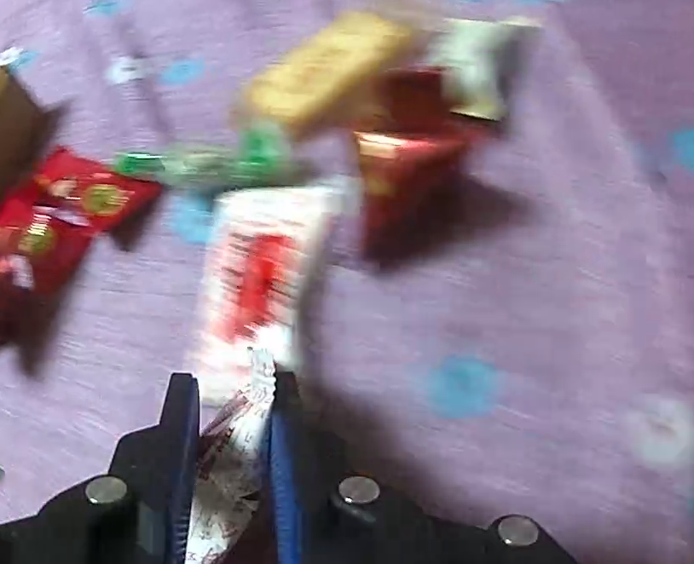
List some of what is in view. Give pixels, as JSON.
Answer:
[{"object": "white-and-red snack packet", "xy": [216, 498]}]

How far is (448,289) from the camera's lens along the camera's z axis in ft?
0.490

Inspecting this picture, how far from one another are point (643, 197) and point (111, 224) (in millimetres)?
185

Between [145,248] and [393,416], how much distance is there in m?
0.110

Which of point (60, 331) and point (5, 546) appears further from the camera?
point (60, 331)

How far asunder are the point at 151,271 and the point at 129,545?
0.126m

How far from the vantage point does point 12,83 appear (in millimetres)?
218

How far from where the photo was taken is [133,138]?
214 millimetres

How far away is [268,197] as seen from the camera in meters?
0.173

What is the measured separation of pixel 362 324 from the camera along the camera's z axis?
0.151 m

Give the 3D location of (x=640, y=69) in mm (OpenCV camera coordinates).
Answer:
(115, -75, 164)

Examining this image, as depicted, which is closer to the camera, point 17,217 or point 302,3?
point 17,217

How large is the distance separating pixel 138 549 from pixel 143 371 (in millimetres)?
101

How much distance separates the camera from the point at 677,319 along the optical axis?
12.5 cm

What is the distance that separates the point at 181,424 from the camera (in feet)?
0.320

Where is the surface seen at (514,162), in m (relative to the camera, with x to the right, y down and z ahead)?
(0.055, -0.037, 0.161)

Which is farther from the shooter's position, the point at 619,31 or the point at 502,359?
the point at 619,31

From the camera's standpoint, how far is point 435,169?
139 millimetres
